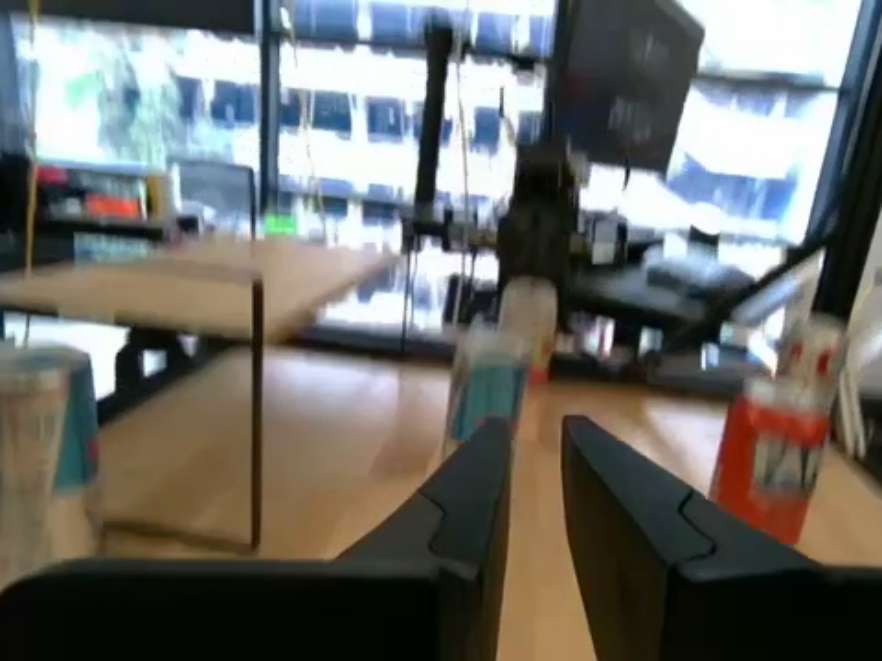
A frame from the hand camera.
Operator: In the approach direction, what's the distance between the fingertips and the can at <32, 382>? Report lengths in centimetres. Leave out the unit.
Robot: 16.3
Operator: does the tool need to go right to center on the can at <32, 382>
Write 1 for yes and 0 for no.
Robot: 0
